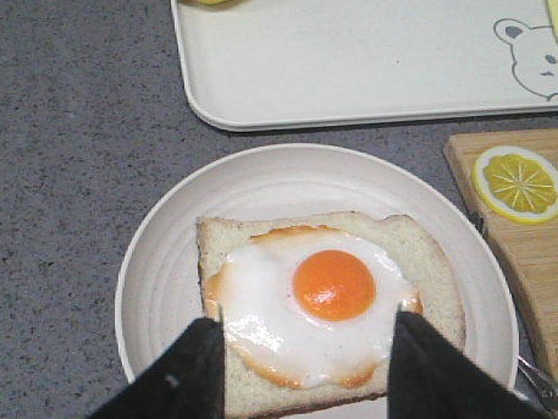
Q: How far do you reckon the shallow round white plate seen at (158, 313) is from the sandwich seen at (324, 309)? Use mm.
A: 83 millimeters
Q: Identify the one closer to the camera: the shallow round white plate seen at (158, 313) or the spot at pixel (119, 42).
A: the shallow round white plate seen at (158, 313)
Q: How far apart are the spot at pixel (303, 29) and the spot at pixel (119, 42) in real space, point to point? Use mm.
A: 133 millimeters
